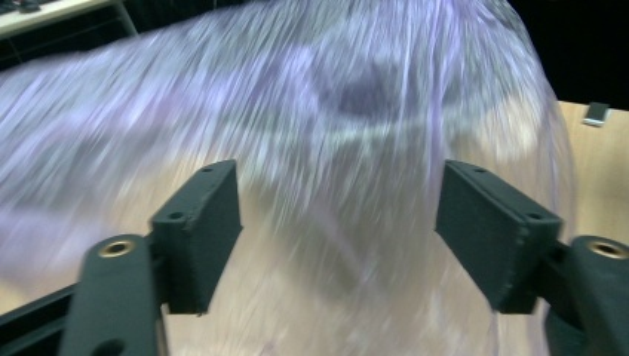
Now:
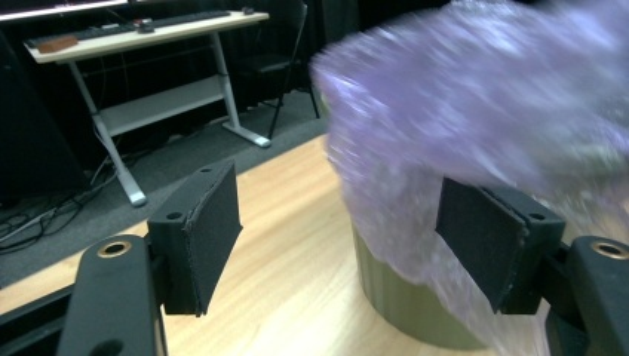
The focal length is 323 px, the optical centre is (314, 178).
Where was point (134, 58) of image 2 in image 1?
[27, 43]
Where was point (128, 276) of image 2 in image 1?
on the gripper
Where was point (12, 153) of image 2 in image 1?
out of view
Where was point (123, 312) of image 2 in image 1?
on the gripper
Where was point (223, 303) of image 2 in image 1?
hidden
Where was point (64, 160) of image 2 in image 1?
out of view
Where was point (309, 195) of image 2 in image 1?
hidden
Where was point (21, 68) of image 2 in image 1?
out of view
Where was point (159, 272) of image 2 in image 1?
on the gripper
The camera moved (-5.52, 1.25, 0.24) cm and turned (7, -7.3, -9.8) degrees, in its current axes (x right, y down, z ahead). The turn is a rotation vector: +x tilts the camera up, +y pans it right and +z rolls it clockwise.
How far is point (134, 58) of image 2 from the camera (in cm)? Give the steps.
Match in image 1: (27, 43)
Lens distortion: small
Without the rotation = (27, 43) rotated by (-7, 7.3, 9.8) degrees = (124, 60)
Parallax in x = 124 - 134 = -10 px
Pixels from centre = 124 - 314 = -190 px
Depth = (focal length * move right - pixels from centre * move ahead) / parallax = (323 * (-5.52) - (-190) * 0.24) / (-10) = (-1782.96 - (-45.6)) / (-10) = -1737.36 / (-10) = 173.7 cm
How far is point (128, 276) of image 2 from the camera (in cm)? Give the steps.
Match in image 1: it moves with the camera, so can't triangulate
Depth ~ 6.3 cm
